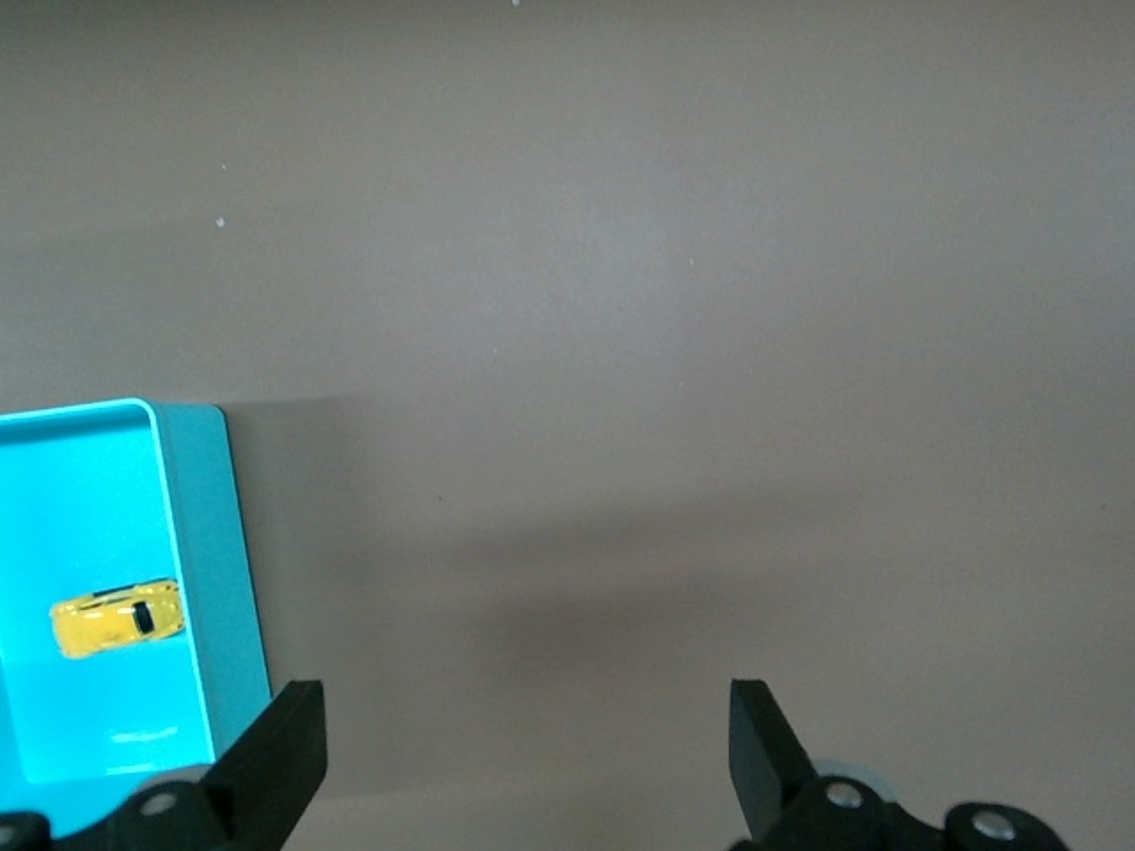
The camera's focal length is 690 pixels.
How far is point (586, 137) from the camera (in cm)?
52.0
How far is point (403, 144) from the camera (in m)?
0.53
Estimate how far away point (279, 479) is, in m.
0.55
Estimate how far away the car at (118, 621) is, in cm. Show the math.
Physical size ≈ 4.2 cm
Edge pixels: (113, 593), (124, 645)
Size in the image = √((124 - 113)² + (645 - 593)²) = 53 px
Distance from the camera = focal length × physical size / size in the image = 690 × 4.2 / 53 = 54.7 cm
